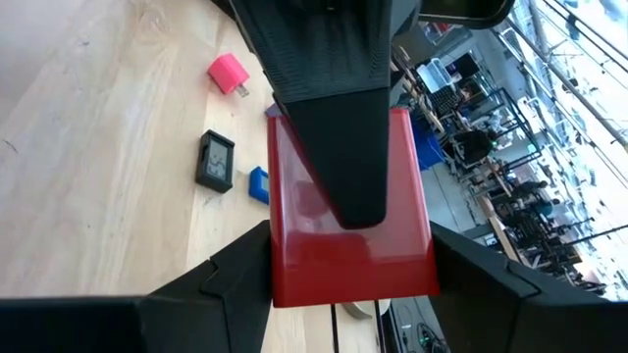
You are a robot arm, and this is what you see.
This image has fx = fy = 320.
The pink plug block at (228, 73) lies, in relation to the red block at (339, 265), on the left side of it in the image.
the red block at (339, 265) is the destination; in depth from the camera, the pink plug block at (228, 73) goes closer
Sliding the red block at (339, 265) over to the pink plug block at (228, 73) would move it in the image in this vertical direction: up.
